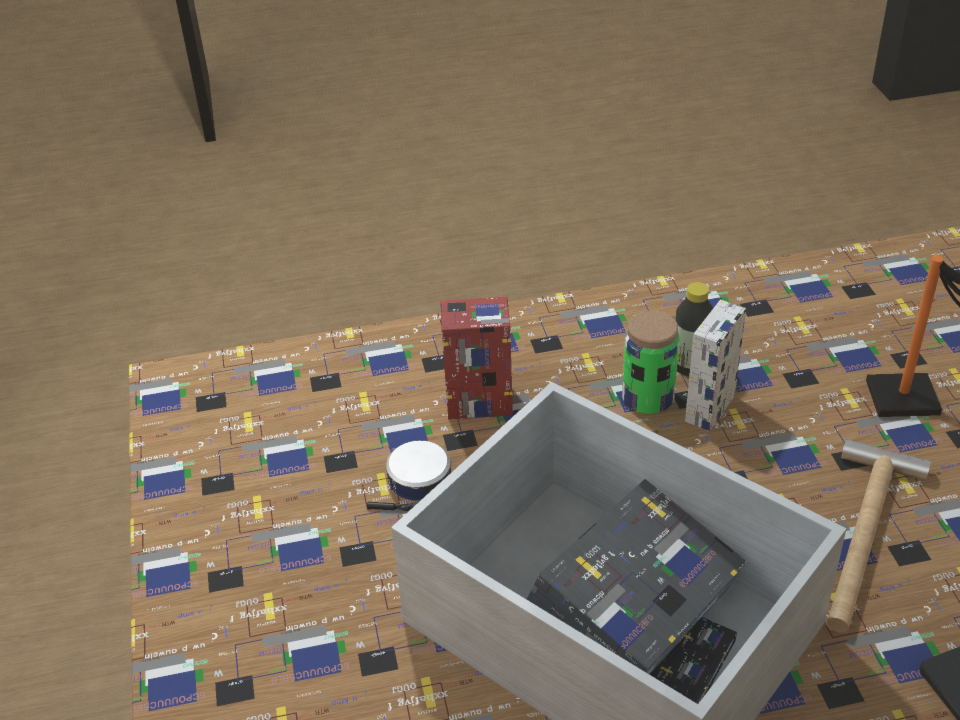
Of the spot at pixel [331, 56] and the box near [477, 357], the shallower in depth is the box near [477, 357].
The 3D distance between the can near [417, 469] and the box near [477, 357] comes to 0.17m.
The can near [417, 469] has a depth from the camera of 1.65m.
The Euclidean distance from the spot at pixel [397, 234] to the spot at pixel [950, 171] measures 1.58m.
The spot at pixel [916, 651] appears at a camera distance of 1.45m.
The depth of the spot at pixel [397, 234] is 3.42m.
The spot at pixel [671, 308] and the spot at pixel [916, 651] sit about 0.67m from each other.
The spot at pixel [241, 421] and the spot at pixel [538, 333] sit about 0.46m from each other.
